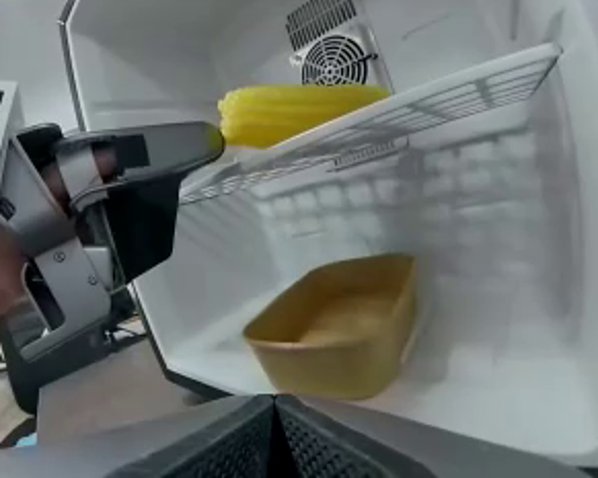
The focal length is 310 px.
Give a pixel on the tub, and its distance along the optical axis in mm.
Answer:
(338, 323), 312 mm

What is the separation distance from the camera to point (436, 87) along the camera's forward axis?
0.422ft

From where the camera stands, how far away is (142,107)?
326 mm

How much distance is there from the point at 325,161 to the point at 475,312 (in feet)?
0.748

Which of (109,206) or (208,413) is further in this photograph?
(109,206)

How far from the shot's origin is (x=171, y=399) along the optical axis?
35.2 centimetres

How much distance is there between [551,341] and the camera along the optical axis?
0.601 ft

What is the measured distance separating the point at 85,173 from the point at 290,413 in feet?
0.526

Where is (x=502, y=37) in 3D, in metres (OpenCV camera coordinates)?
(0.185, -0.178, 0.223)

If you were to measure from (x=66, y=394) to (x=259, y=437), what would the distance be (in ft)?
1.741

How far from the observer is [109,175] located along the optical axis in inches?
6.22

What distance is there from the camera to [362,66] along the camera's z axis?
30.5 centimetres

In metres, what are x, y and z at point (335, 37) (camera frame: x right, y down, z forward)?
(0.044, -0.224, 0.310)

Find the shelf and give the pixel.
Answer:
(459, 109)

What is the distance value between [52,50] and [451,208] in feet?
11.286

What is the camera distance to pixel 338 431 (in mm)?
79

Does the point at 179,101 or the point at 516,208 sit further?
the point at 179,101

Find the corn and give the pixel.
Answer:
(296,113)

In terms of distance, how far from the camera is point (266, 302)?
16.68 inches

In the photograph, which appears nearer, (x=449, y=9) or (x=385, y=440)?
(x=385, y=440)
